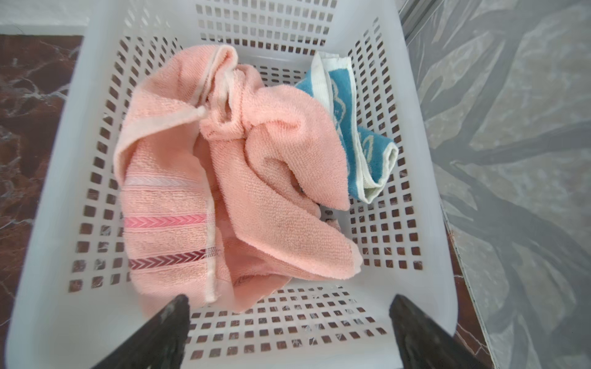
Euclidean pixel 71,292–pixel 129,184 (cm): 7
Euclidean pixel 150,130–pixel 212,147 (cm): 7
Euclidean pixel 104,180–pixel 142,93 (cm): 6
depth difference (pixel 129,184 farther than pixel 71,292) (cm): 3
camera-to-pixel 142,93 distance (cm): 15
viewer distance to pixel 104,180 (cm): 14
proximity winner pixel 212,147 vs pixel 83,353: pixel 83,353
